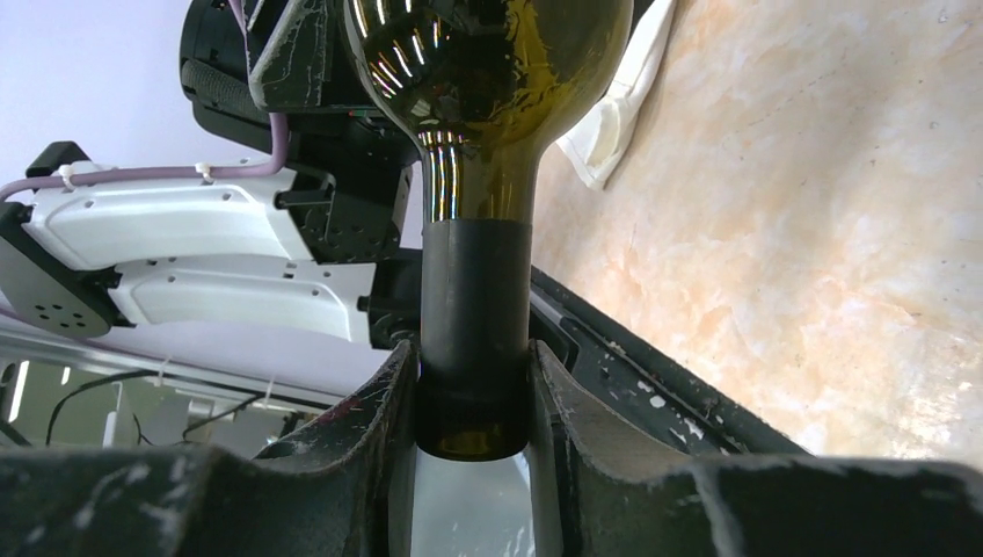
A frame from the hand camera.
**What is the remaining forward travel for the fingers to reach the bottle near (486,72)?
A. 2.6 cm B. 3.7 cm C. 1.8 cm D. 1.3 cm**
B. 3.7 cm

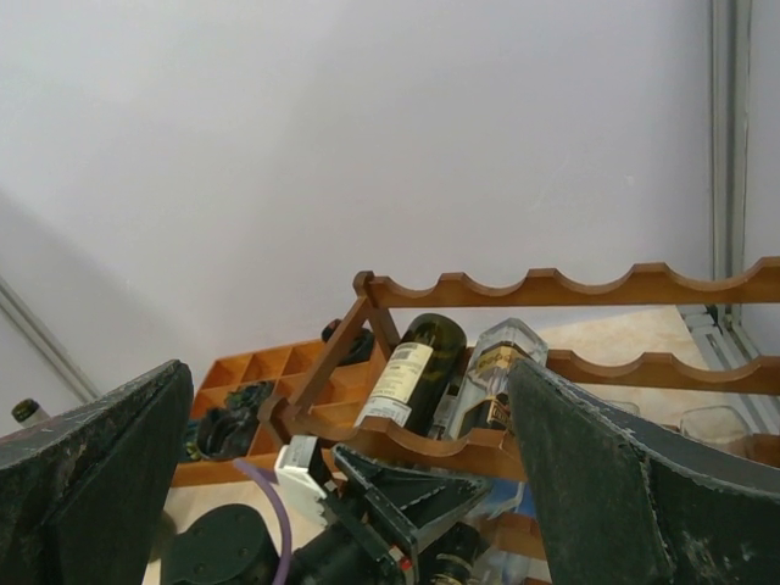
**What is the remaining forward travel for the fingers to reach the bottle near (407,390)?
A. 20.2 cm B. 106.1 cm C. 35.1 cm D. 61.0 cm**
A. 20.2 cm

